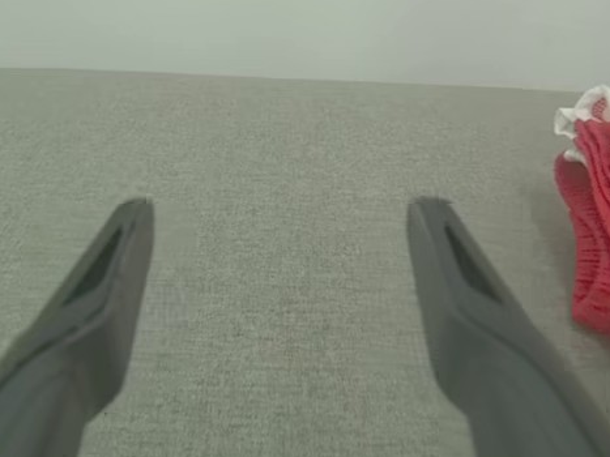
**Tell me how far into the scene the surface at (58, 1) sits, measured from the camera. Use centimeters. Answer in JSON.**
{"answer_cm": 60.5}

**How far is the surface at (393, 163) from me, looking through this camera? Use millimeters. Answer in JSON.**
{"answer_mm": 359}

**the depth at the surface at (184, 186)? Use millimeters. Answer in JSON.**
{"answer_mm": 332}

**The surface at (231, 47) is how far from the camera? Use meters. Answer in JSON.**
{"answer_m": 0.638}

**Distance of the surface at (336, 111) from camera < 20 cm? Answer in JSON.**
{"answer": false}

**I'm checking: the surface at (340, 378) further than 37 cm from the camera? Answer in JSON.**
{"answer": false}

